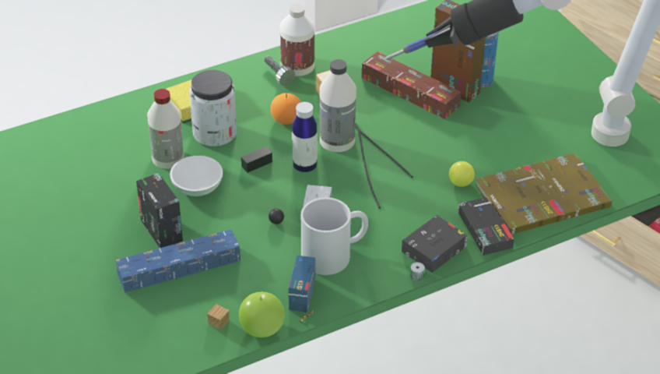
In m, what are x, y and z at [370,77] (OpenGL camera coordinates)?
(0.081, 0.217, -2.767)

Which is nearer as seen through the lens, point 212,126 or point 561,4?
point 561,4

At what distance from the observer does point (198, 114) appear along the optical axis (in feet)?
8.46

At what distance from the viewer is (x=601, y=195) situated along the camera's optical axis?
2.52m

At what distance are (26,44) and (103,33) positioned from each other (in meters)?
0.23

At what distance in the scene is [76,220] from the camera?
8.142ft

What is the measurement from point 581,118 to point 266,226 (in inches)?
26.53

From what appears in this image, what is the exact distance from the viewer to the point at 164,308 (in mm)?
2327

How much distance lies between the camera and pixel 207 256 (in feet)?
7.78

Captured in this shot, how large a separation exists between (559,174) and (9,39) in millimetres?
2198

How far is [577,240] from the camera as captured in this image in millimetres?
3589

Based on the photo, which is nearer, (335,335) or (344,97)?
(344,97)

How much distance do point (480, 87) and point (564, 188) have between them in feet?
1.05

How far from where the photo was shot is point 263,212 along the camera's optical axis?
98.41 inches

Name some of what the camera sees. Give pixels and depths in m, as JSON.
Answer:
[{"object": "bowl", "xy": [196, 175], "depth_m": 2.564}, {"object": "block", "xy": [257, 159], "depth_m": 2.569}]

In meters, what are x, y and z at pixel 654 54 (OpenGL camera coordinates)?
(0.768, 0.312, -3.289)

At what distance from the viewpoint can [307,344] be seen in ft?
10.90

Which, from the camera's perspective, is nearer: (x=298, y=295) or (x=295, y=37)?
(x=298, y=295)
